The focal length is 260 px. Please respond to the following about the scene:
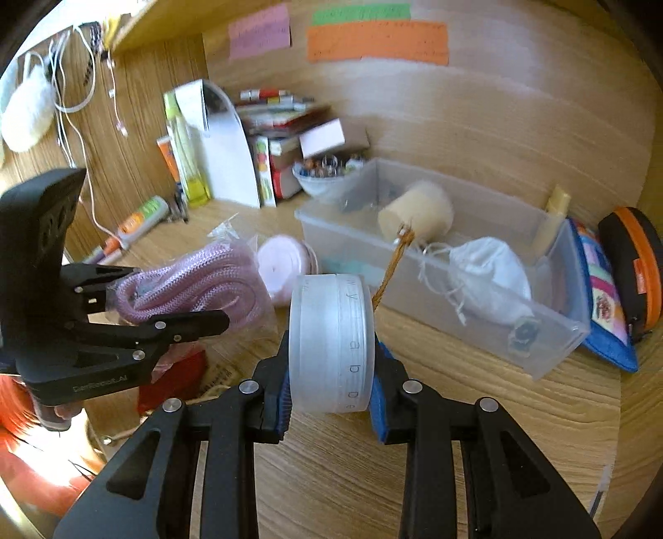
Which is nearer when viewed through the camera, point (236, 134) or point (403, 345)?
point (403, 345)

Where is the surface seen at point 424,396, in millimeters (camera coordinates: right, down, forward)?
(31, 38, 71)

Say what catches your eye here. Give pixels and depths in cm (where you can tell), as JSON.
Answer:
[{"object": "pink round tin", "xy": [286, 265], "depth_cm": 20.5}, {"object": "frosted white round jar", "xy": [331, 344], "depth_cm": 8.8}, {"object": "clear plastic bin", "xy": [538, 331]}, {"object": "orange-black case", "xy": [634, 265]}, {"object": "beige cup", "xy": [414, 211], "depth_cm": 23.9}, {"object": "white mask", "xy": [489, 270], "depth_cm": 19.5}]

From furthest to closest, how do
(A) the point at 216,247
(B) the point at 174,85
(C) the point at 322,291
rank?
(B) the point at 174,85, (A) the point at 216,247, (C) the point at 322,291

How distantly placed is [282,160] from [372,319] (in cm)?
30.8

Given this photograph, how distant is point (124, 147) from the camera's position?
1.008 feet

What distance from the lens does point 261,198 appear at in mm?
377

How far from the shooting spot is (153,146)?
358mm

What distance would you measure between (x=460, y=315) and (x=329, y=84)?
35.7 cm

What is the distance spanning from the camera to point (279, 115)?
0.28m

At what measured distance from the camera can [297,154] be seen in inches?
13.36

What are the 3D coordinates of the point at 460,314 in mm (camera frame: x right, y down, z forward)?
(102, 29, 176)

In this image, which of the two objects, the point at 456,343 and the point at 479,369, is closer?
the point at 479,369

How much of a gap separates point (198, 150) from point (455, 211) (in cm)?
41.1

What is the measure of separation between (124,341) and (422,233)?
0.26 metres

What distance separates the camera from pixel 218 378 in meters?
0.18

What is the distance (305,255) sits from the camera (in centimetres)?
20.5

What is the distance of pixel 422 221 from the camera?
23.7 cm
